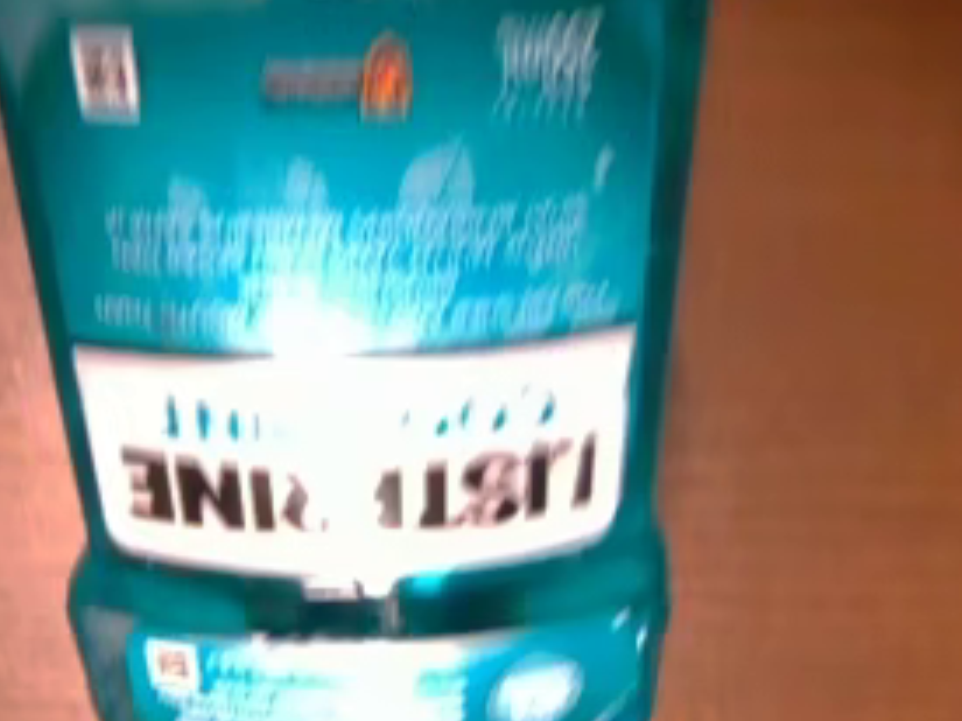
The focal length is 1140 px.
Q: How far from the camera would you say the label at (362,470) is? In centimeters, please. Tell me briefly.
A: The depth of the label at (362,470) is 10.8 cm.
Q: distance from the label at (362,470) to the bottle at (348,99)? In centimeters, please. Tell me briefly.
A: The estimated distance from the bottle at (348,99) to the label at (362,470) is 3.4 cm.
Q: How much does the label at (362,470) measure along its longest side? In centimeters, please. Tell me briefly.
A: Taking its longest dimension, the label at (362,470) measures about 5.3 cm.
